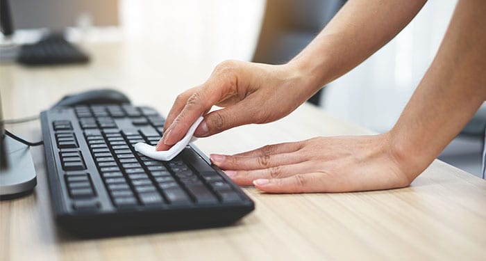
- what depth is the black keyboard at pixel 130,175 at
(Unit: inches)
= 32.7
